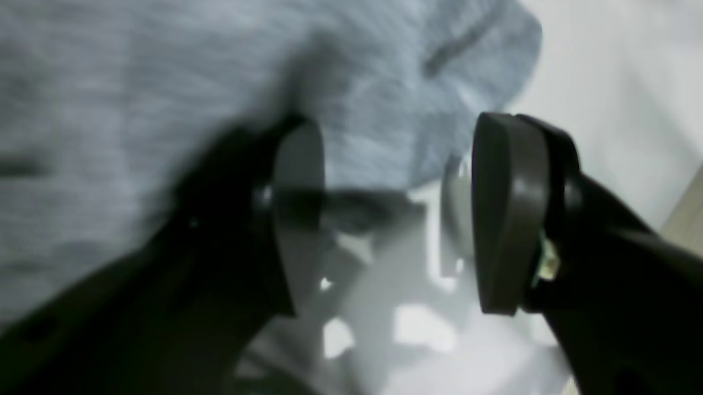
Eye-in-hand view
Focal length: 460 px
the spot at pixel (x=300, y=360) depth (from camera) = 180mm
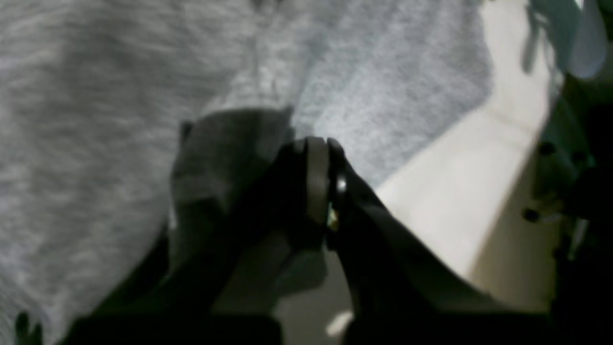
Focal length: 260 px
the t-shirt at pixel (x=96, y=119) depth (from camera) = 94mm
